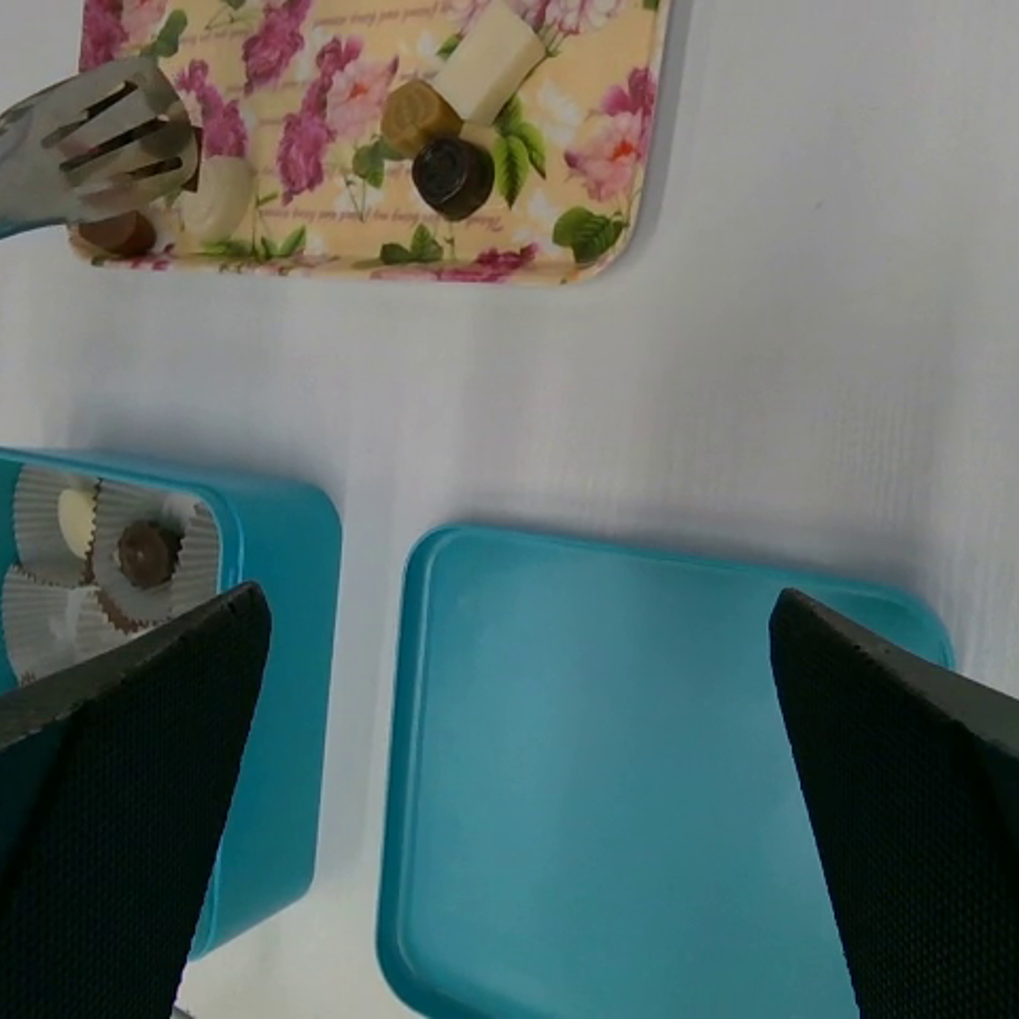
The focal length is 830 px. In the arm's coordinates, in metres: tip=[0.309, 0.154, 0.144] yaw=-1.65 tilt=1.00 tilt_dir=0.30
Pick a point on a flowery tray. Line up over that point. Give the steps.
Flowery tray: at (285, 79)
Where the gripper would land: (726, 576)
Offset right in the image ≈ -0.181 m
Offset up in the image ≈ 0.198 m
Image right, in the arm's axes = (cos(yaw), sin(yaw)) = (cos(-1.65), sin(-1.65)) = (-0.079, -0.997)
Image up, in the arm's axes = (-sin(yaw), cos(yaw)) = (0.997, -0.079)
Move = offset right * image right + offset up * image up = -0.181 * (-0.079, -0.997) + 0.198 * (0.997, -0.079) = (0.212, 0.165) m
New position = tip + move = (0.309, 0.154) + (0.212, 0.165) = (0.521, 0.319) m
Distance to move = sqrt(0.212^2 + 0.165^2) = 0.269 m
Lined up already (within 0.02 m)? 0.269 >= 0.02, so no
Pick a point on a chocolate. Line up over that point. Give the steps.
Chocolate: at (149, 546)
Where the gripper would land: (726, 576)
Offset right in the image ≈ -0.253 m
Offset up in the image ≈ 0.004 m
Image right, in the arm's axes = (cos(yaw), sin(yaw)) = (cos(-1.65), sin(-1.65)) = (-0.079, -0.997)
Image up, in the arm's axes = (-sin(yaw), cos(yaw)) = (0.997, -0.079)
Move = offset right * image right + offset up * image up = -0.253 * (-0.079, -0.997) + 0.004 * (0.997, -0.079) = (0.024, 0.252) m
New position = tip + move = (0.309, 0.154) + (0.024, 0.252) = (0.333, 0.406) m
Distance to move = sqrt(0.024^2 + 0.252^2) = 0.253 m
Lined up already (within 0.02 m)? 0.253 >= 0.02, so no
